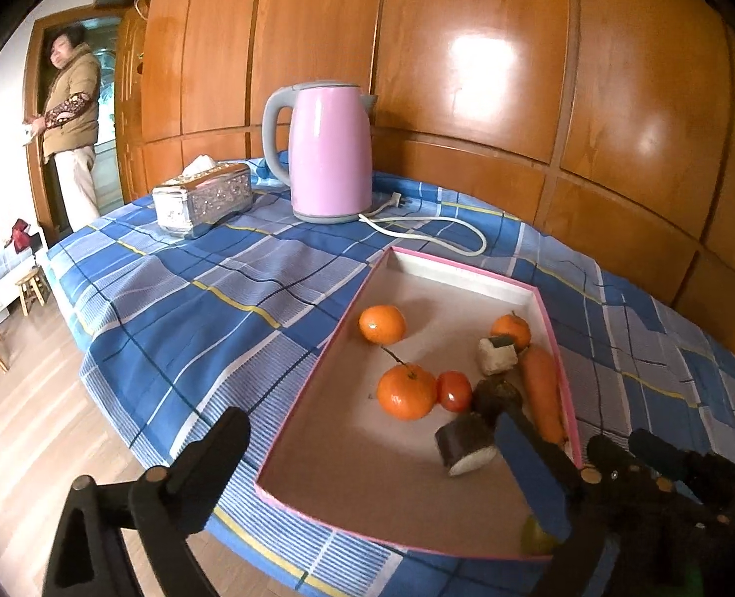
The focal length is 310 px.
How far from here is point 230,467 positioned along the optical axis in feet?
0.262

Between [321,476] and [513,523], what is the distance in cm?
12.3

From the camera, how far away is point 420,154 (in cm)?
56.3

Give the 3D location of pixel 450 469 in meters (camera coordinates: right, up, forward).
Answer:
(0.048, -0.098, 0.152)

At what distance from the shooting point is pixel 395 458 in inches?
6.69

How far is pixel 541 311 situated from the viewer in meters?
0.284

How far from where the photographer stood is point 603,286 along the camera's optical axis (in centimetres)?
39.7

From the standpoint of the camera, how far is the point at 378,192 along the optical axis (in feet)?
2.019

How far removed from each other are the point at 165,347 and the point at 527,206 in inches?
24.18

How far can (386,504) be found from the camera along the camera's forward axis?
0.471 feet

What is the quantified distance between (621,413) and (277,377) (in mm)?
322

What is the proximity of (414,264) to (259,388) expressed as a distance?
0.225m

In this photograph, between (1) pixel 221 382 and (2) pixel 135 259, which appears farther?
(2) pixel 135 259

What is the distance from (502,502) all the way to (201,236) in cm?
52.6

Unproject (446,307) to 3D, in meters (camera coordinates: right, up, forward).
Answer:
(0.083, -0.009, 0.312)

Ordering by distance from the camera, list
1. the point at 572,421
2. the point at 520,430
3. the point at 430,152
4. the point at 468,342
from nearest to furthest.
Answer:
the point at 520,430, the point at 572,421, the point at 468,342, the point at 430,152

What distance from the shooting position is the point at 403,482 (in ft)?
0.513

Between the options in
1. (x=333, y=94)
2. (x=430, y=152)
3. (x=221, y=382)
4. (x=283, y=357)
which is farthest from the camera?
(x=430, y=152)

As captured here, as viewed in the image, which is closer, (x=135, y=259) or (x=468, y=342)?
(x=468, y=342)

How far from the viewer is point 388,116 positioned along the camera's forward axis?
555 mm

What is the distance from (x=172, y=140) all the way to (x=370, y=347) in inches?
45.60

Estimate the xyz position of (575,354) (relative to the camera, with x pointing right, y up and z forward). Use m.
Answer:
(0.232, -0.058, 0.277)

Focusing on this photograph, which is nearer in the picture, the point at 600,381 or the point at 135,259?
the point at 600,381
